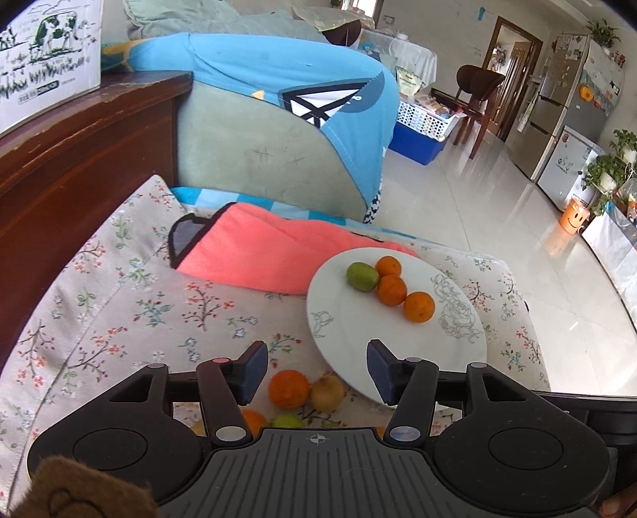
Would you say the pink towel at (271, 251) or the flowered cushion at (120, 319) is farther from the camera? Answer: The pink towel.
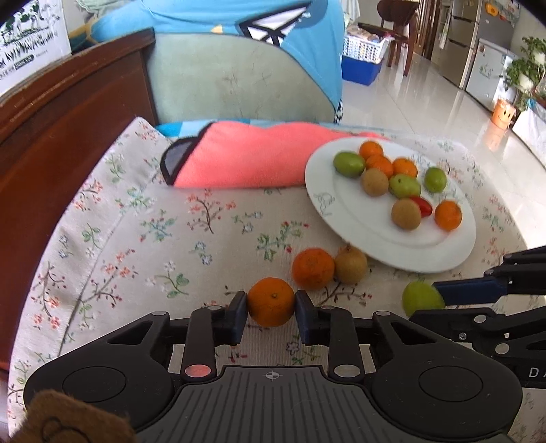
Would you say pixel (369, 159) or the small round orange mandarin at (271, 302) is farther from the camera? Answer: Pixel (369, 159).
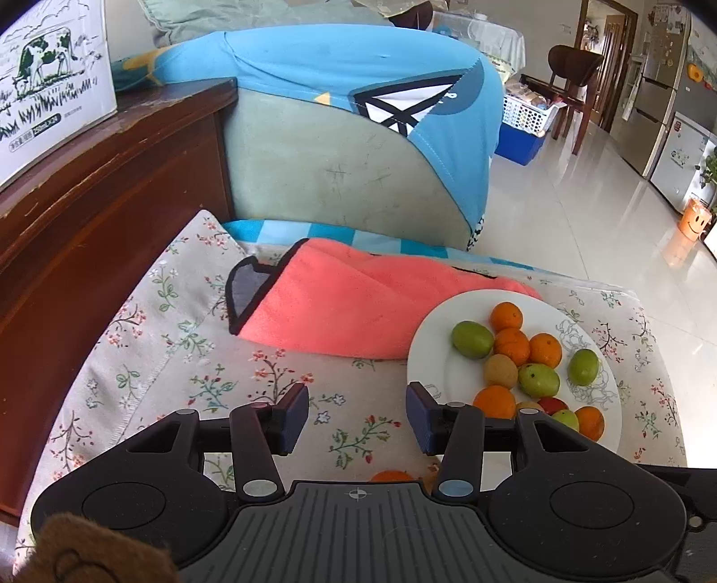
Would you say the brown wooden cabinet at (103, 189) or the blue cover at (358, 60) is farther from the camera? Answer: The blue cover.
